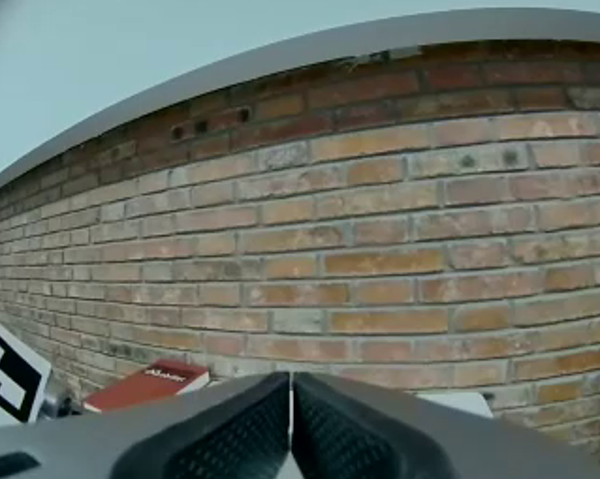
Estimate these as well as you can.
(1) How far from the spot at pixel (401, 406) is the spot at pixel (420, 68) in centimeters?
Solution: 57.6 cm
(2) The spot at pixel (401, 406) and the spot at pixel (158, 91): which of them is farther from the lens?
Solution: the spot at pixel (158, 91)
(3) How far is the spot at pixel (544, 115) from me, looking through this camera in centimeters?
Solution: 40.0 cm
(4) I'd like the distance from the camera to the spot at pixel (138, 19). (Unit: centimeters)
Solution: 49.9 cm
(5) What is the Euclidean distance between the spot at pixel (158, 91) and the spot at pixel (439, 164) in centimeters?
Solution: 58.1 cm
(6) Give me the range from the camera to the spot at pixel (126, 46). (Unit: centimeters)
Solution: 51.0 cm
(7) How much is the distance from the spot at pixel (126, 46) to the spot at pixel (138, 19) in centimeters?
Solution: 7.0 cm
